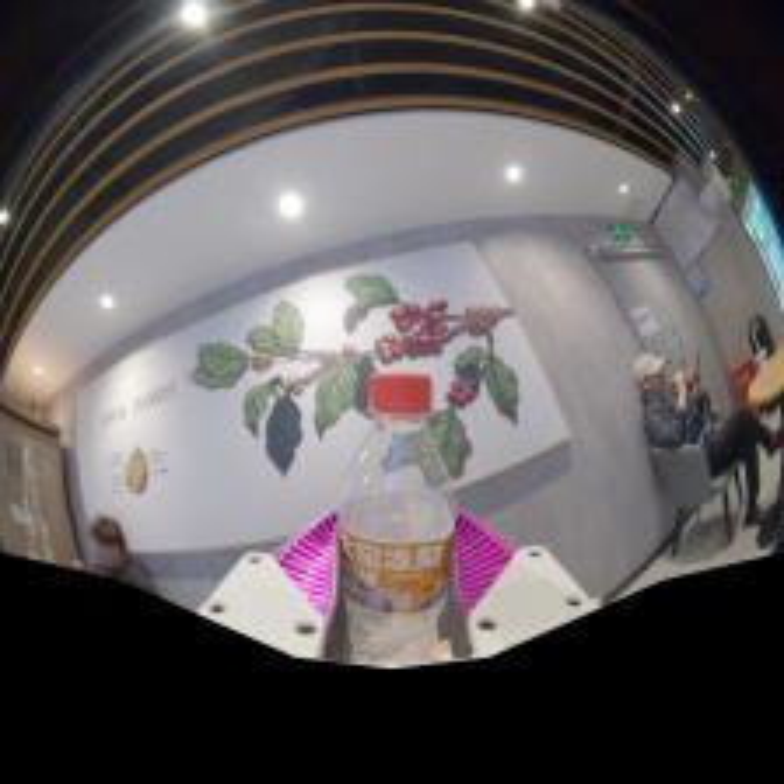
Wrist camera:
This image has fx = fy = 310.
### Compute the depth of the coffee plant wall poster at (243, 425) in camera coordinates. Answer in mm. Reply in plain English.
Looks like 1300 millimeters.

